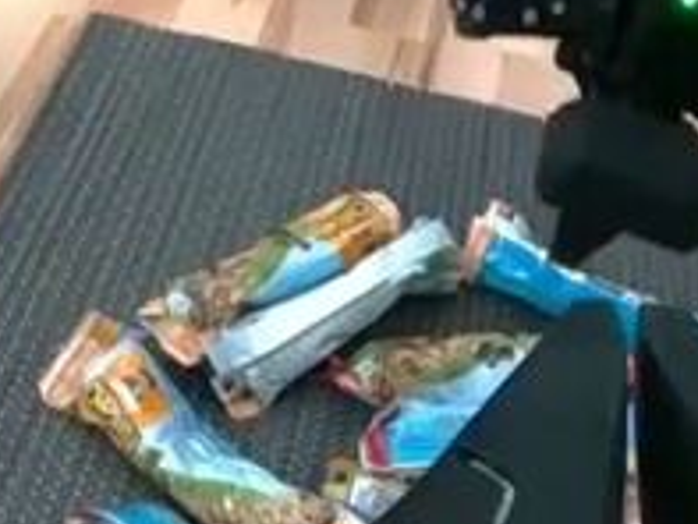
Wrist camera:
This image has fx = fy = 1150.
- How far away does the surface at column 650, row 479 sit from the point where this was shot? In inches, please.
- About 4 inches from the camera.
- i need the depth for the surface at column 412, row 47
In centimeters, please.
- Estimated at 63 centimeters.
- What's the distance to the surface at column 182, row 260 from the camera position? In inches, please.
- The camera is 20 inches from the surface at column 182, row 260.
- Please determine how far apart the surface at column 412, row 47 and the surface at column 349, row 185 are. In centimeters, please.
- I get 12 centimeters.
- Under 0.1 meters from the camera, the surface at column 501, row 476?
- Yes.
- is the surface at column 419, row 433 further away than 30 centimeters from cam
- Yes.
